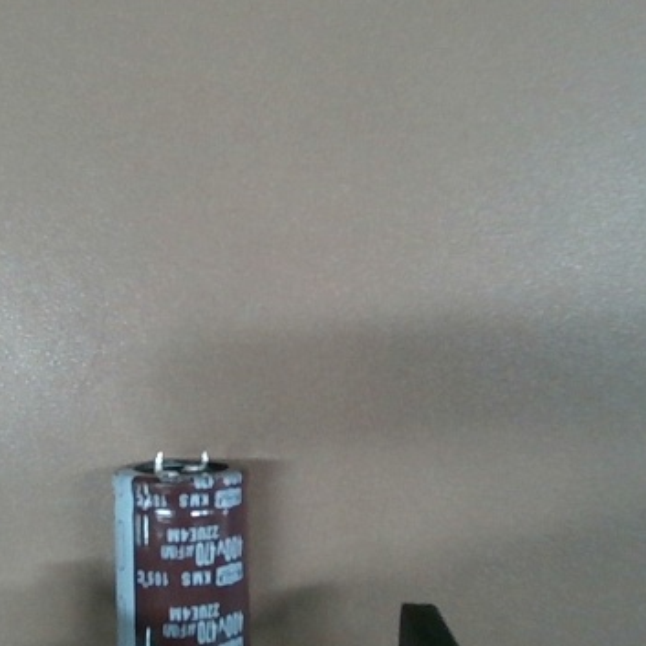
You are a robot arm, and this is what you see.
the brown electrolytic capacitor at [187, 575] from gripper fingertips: 2.7 centimetres
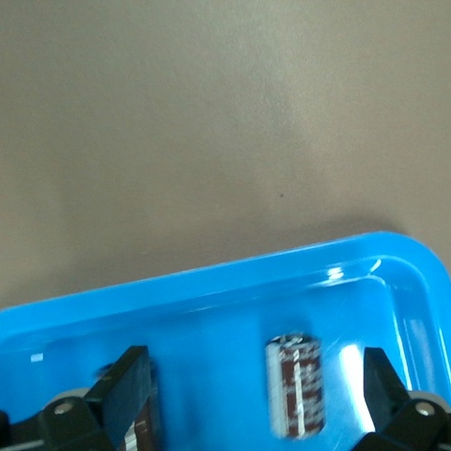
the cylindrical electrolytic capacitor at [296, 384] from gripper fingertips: 3.0 centimetres
